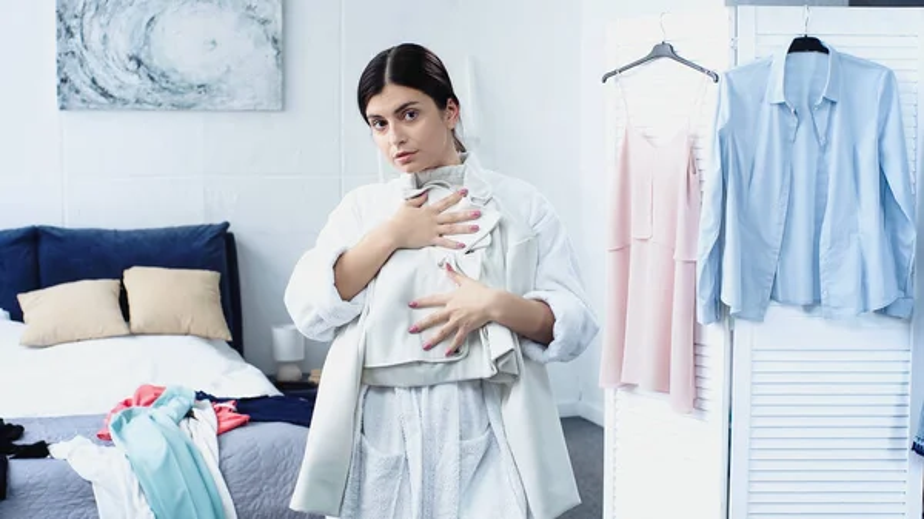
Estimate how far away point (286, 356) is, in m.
4.78
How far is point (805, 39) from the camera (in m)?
3.29
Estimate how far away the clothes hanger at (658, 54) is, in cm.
352.7
